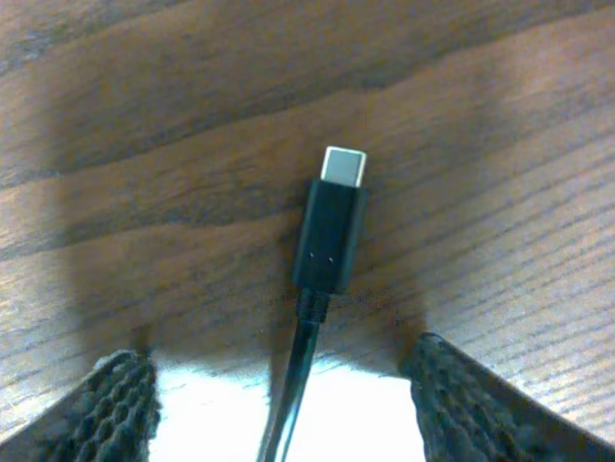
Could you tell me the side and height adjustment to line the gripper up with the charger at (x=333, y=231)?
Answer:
Adjust 14 mm to the right and 34 mm up.
